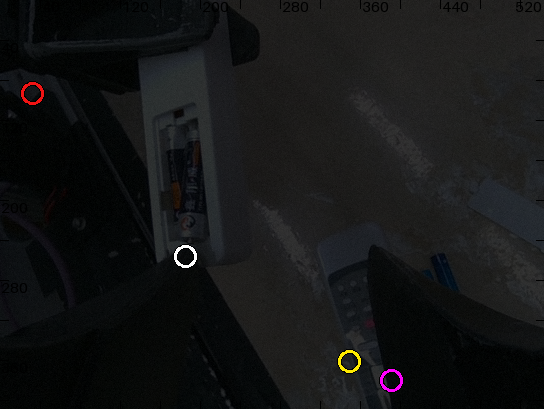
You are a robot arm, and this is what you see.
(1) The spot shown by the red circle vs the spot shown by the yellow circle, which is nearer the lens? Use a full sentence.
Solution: Of the spot shown by the red circle and the spot shown by the yellow circle, the one in front from the camera's view is the spot shown by the yellow circle.
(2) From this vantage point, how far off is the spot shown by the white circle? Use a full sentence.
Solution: The camera depth at the spot shown by the white circle is 13.4 cm.
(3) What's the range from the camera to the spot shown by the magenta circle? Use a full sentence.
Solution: The camera sees the spot shown by the magenta circle at a depth of 11.3 cm.
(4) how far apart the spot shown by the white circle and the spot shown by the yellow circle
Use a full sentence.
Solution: The vector from the spot shown by the white circle to the spot shown by the yellow circle has a length of 18.7 cm.
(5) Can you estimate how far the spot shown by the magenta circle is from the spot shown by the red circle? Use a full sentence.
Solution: The segment joining the spot shown by the red circle and the spot shown by the magenta circle has a length of 53.9 cm.
